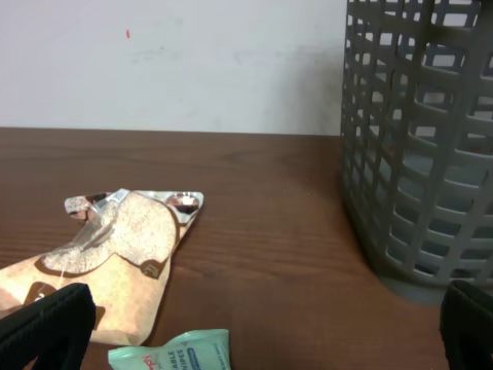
Q: Which is horizontally closer to the right edge of the image, the cream snack pouch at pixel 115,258 or the teal wipes packet at pixel 194,350?
A: The teal wipes packet.
Q: If the cream snack pouch were pushed sideways until it fit snugly against the teal wipes packet at pixel 194,350, which way would it travel in the photo, left or right?
A: Right.
Q: Taking image rows numbered from the top, is the row of the cream snack pouch minus the row of the teal wipes packet at pixel 194,350 negative or positive?
A: Negative.
